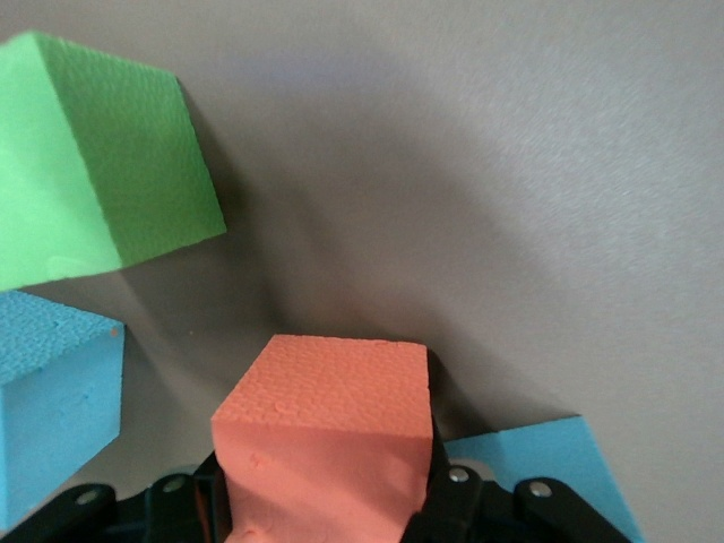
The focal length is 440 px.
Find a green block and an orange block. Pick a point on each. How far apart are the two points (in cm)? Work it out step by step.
Green block: at (106, 189), depth ≈ 11.6 cm
Orange block: at (322, 430), depth ≈ 10.9 cm
Difference across the image ≈ 8.5 cm
Depth difference = 11.6 - 10.9 = 0.7 cm
Distance = sqrt(difference across the image^2 + depth difference^2) = sqrt(8.5^2 + 0.7^2) = 8.5 cm
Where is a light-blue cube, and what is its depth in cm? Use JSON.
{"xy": [61, 351], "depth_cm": 16.2}
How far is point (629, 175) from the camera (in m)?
0.138
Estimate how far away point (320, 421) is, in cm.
11.1
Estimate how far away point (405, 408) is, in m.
0.118
